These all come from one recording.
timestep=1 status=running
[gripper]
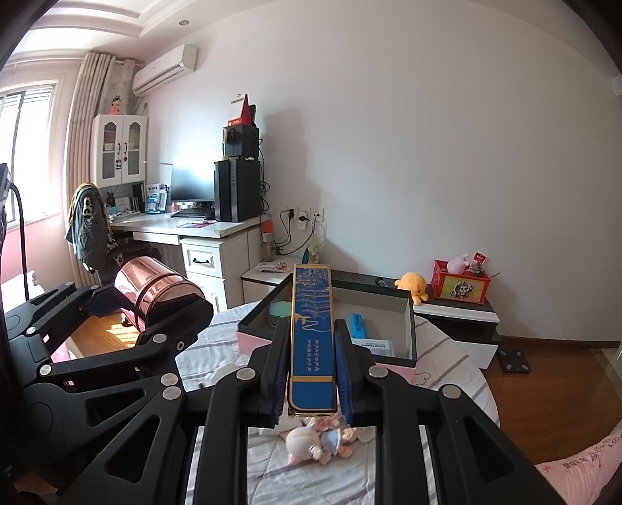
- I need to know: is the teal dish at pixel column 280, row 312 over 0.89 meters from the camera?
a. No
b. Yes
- a
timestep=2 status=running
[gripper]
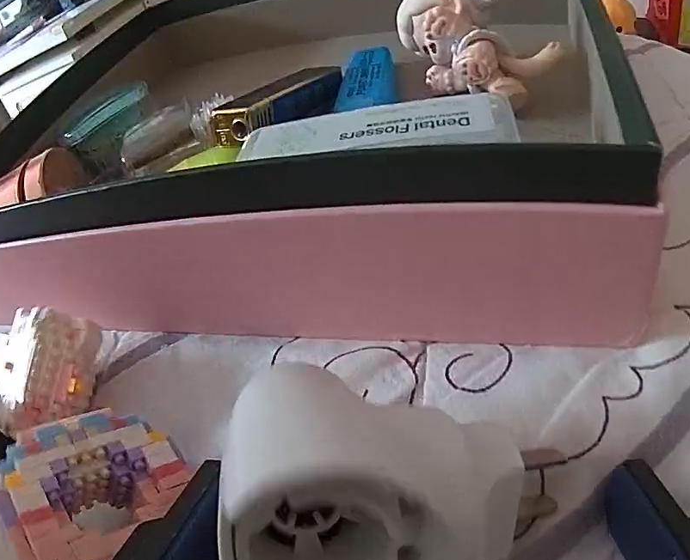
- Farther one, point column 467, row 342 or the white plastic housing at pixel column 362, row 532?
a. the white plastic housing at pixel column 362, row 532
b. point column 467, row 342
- b
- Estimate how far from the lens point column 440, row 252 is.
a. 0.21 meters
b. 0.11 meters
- b
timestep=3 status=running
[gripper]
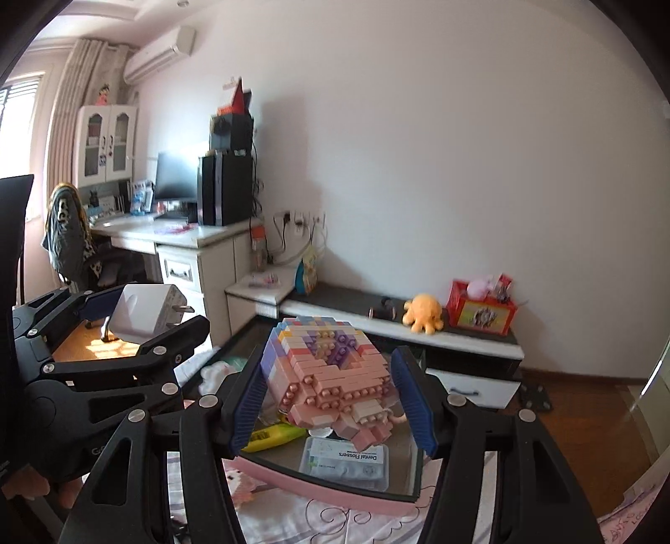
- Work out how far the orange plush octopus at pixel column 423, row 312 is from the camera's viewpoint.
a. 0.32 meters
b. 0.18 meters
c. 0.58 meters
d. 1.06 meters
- d
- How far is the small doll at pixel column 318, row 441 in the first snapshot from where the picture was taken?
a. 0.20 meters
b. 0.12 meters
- a
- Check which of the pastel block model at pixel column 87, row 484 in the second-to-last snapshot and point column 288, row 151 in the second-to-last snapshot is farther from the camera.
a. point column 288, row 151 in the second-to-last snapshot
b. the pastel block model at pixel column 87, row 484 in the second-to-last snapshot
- a
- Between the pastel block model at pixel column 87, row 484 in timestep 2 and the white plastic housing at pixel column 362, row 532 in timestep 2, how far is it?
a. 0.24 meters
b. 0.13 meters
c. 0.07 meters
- c
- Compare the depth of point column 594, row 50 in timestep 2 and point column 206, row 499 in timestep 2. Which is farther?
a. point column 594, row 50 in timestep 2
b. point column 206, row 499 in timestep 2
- a
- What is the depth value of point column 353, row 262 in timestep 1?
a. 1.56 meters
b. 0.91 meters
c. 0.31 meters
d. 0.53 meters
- a
